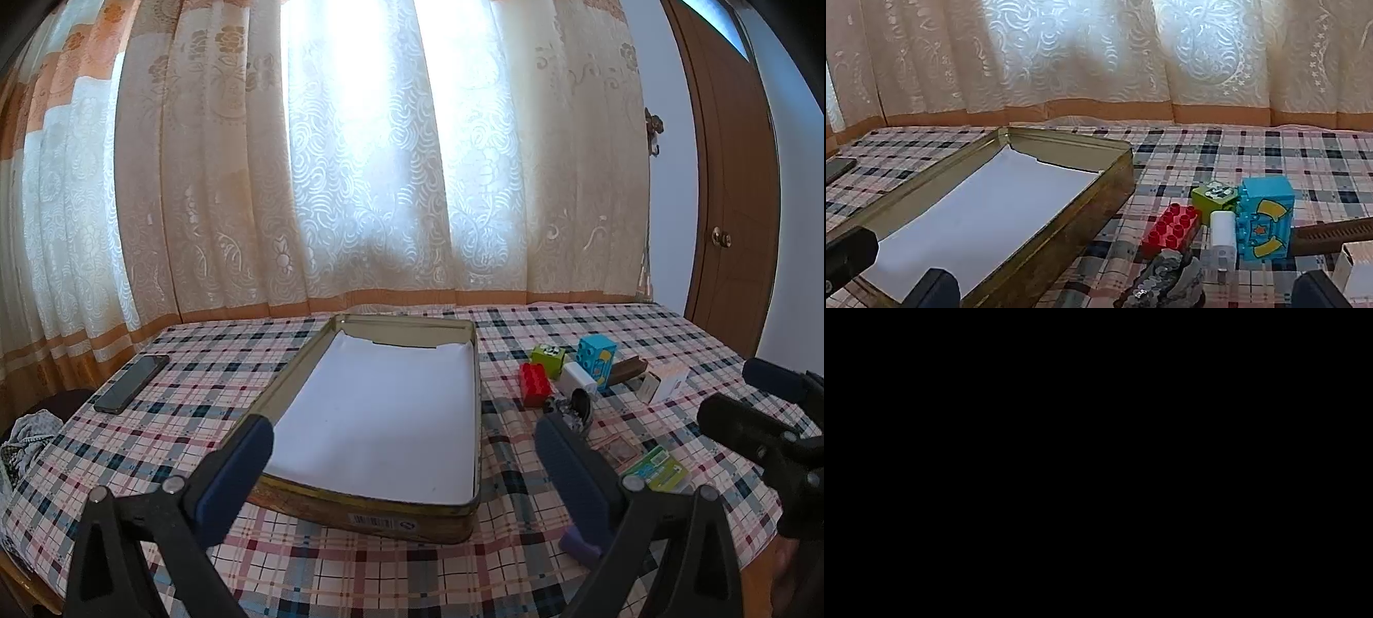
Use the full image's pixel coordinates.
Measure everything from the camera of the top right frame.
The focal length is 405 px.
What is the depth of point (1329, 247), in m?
0.308
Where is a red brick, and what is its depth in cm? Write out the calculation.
Position in the image: (1172, 226)
Opposite edges: (1155, 221), (1187, 246)
Apparent size = sqrt((1187 - 1155)^2 + (246 - 221)^2) = 41 px
Actual size ≈ 3.6 cm
Distance = focal length * actual size / apparent size = 405 * 3.6 / 41 = 35.6 cm
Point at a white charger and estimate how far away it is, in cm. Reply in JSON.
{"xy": [1223, 240], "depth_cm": 29.3}
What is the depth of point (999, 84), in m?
0.647
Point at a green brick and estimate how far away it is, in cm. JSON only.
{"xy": [1212, 195], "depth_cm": 36.3}
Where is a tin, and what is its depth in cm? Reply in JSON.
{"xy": [1054, 249], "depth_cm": 31.4}
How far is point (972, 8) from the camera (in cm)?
58.1
